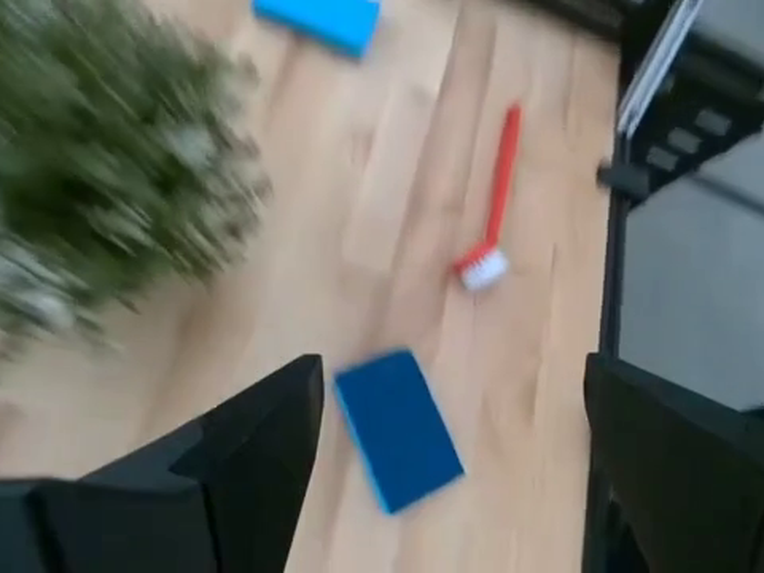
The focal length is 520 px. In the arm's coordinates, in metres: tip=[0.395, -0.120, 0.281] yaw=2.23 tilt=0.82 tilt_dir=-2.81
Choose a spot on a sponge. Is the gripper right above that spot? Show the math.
Sponge: at (395, 428)
Spot straight below the gripper: (294, 474)
Offset right in the picture ≈ 0.067 m
Offset up in the picture ≈ 0.033 m
Picture right, in the arm's axes = (cos(yaw), sin(yaw)) = (cos(2.23), sin(2.23)) = (-0.612, 0.790)
Picture up, in the arm's axes = (-sin(yaw), cos(yaw)) = (-0.790, -0.612)
Move = offset right · picture right + offset up · picture up = 0.067 · (-0.612, 0.790) + 0.033 · (-0.790, -0.612) = (-0.067, 0.033) m
New position = tip + move = (0.395, -0.120) + (-0.067, 0.033) = (0.328, -0.087) m
Distance to move = √((-0.067)² + 0.033²) = 0.075 m
Lined up (within 0.02 m)? 0.075 ≥ 0.02, so no
